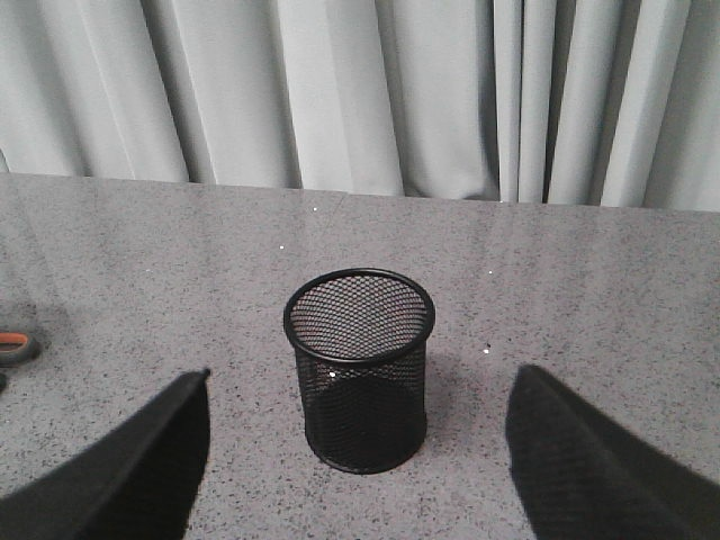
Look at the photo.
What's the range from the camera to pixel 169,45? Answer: 658 mm.
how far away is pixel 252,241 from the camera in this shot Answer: 589 mm.
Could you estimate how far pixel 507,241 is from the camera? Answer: 567 mm.
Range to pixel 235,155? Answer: 690 mm.
